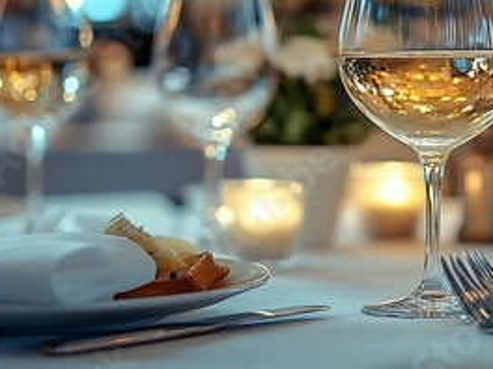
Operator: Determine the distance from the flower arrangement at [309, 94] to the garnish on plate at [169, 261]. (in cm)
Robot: About 56.3 cm.
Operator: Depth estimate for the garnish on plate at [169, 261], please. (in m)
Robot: It's about 1.271 m away.
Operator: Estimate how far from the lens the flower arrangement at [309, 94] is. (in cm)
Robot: Close to 182.1 cm.
